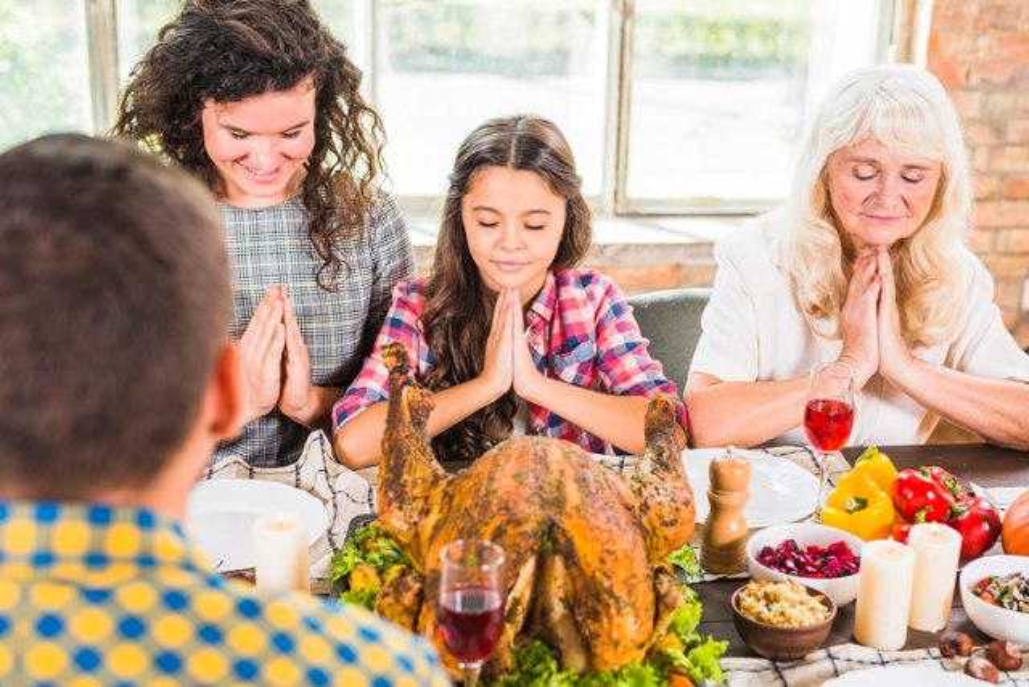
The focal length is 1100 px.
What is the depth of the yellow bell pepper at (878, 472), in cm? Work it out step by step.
Opposite edges: (857, 457), (893, 482)
Real size ≈ 7.5 cm
Apparent size = sqrt((893 - 857)^2 + (482 - 457)^2) = 44 px
Distance from the camera = focal length * real size / apparent size = 1100 * 7.5 / 44 = 187.5 cm
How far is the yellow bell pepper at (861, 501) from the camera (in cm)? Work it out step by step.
Opposite edges: (829, 493), (894, 521)
Real size ≈ 11.7 cm
Apparent size = sqrt((894 - 829)^2 + (521 - 493)^2) = 71 px
Distance from the camera = focal length * real size / apparent size = 1100 * 11.7 / 71 = 181.3 cm
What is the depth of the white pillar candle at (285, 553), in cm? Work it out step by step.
Opposite edges: (282, 514), (282, 591)
Real size ≈ 10.6 cm
Apparent size = 591 - 514 = 77 px
Distance from the camera = focal length * real size / apparent size = 1100 * 10.6 / 77 = 151.4 cm
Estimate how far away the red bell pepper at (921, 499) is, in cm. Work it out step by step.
Opposite edges: (890, 496), (952, 496)
Real size ≈ 10.0 cm
Apparent size = 952 - 890 = 62 px
Distance from the camera = focal length * real size / apparent size = 1100 * 10.0 / 62 = 177.4 cm
